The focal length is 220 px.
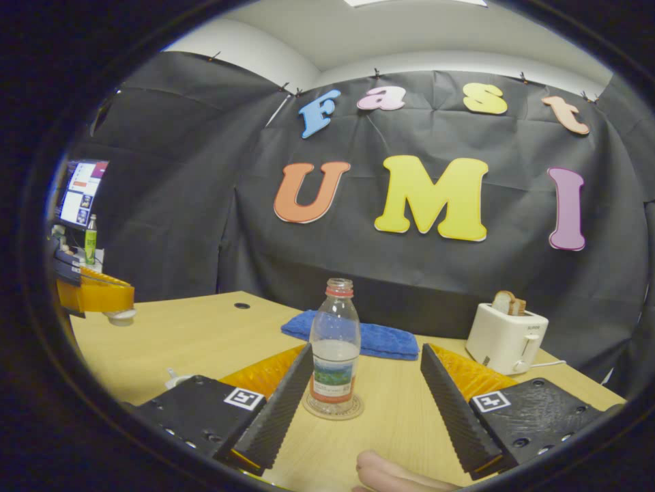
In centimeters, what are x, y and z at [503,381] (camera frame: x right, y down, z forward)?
(8.0, 7.6, 6.0)

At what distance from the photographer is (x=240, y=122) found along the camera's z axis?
1.068 meters

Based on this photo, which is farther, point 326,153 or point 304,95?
point 304,95

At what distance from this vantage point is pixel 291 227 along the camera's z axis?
2.830 ft

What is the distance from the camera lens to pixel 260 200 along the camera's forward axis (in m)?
1.011

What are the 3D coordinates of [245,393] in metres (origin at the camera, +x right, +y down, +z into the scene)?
(-0.040, 0.069, 0.069)

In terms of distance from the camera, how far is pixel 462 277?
0.513m

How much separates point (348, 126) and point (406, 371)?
3.381 feet

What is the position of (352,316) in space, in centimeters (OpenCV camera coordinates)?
(2.6, 9.1, 23.9)

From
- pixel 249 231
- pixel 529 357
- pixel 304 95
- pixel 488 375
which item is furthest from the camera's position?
pixel 304 95

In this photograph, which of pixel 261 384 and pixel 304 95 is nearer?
pixel 261 384

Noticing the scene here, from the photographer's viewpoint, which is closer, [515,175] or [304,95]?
[515,175]

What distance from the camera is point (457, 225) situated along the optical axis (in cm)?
53.9

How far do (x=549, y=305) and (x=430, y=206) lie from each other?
512mm

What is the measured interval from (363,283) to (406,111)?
0.789 metres

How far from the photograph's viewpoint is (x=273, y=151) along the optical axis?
1.082 m

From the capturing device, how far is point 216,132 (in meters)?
0.958

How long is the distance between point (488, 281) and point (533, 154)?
1.688 feet

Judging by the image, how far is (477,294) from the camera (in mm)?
488

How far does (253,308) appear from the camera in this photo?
711 mm

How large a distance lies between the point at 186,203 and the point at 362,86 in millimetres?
1113

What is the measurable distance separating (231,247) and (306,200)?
488mm

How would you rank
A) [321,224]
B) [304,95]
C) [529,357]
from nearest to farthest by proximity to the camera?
1. [529,357]
2. [321,224]
3. [304,95]
